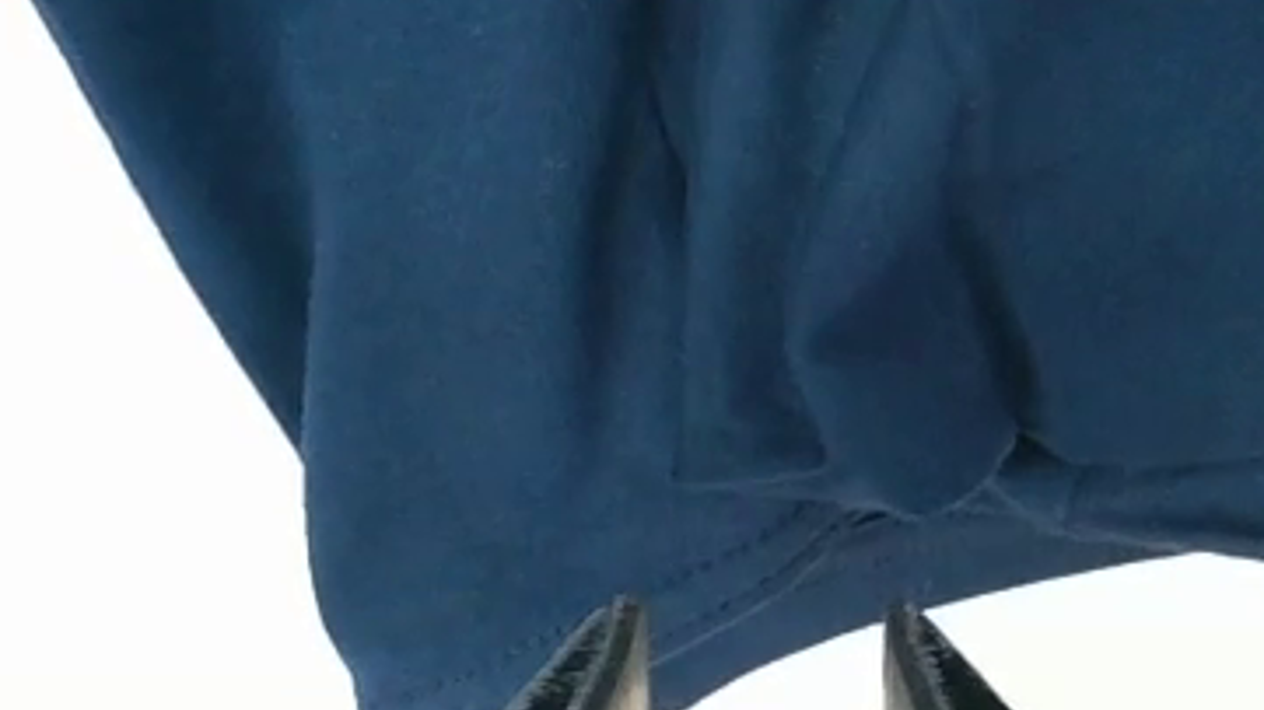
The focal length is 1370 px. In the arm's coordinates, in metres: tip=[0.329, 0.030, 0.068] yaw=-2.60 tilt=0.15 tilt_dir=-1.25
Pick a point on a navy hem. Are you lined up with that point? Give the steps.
Navy hem: at (915, 470)
Going straight down, the gripper lands at: (750, 415)
Offset right in the image ≈ 0.020 m
Offset up in the image ≈ -0.003 m
Image right, in the arm's axes = (cos(yaw), sin(yaw)) = (cos(-2.60), sin(-2.60)) = (-0.857, -0.516)
Image up, in the arm's axes = (-sin(yaw), cos(yaw)) = (0.516, -0.857)
Move = offset right × image right + offset up × image up = 0.020 × (-0.857, -0.516) + (-0.003) × (0.516, -0.857) = (-0.019, -0.008) m
Goal = tip + move = (0.329, 0.030) + (-0.019, -0.008) = (0.310, 0.022) m
Distance to move = √((-0.019)² + (-0.008)²) = 0.021 m
Lined up (within 0.02 m)? 0.021 ≥ 0.02, so no
